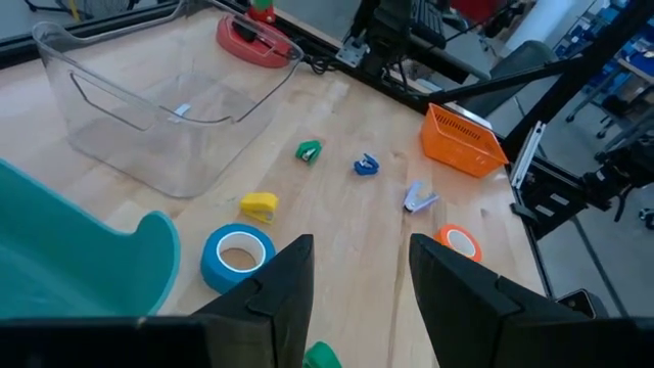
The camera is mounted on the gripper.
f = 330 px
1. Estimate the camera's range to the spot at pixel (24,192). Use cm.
20.2 centimetres
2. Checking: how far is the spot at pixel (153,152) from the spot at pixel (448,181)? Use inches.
17.9 inches
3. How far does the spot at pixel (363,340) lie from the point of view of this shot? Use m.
0.301 metres
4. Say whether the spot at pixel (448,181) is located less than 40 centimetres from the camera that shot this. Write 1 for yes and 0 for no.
0
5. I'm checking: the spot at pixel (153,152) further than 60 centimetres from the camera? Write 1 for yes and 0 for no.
0
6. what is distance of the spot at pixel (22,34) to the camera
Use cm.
38.7 centimetres
